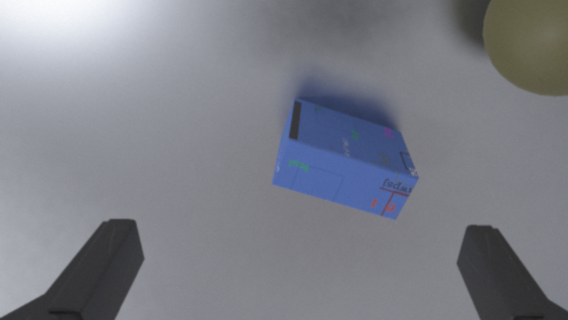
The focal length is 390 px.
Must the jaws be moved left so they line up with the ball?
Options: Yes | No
No

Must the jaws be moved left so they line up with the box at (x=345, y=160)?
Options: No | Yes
No

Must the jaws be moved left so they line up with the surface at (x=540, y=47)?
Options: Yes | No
No

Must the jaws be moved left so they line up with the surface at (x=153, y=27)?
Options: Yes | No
Yes

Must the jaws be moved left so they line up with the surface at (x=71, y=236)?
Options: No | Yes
Yes

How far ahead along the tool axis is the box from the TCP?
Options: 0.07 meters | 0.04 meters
0.07 meters

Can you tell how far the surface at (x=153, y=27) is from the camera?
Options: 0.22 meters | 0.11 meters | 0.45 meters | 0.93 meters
0.22 meters

